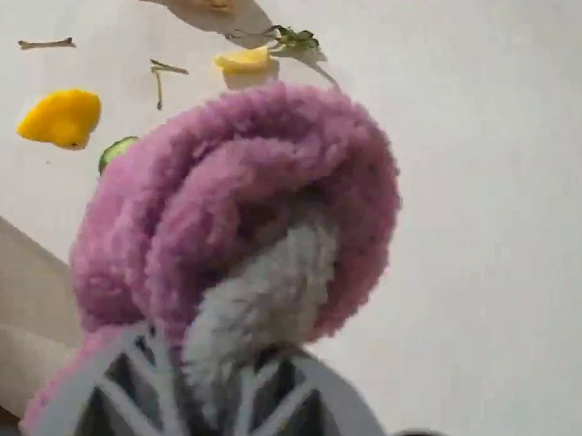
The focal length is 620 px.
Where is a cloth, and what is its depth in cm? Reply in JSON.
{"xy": [263, 189], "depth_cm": 9.7}
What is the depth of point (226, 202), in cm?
9.5
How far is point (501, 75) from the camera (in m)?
0.364
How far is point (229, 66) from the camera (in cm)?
32.7
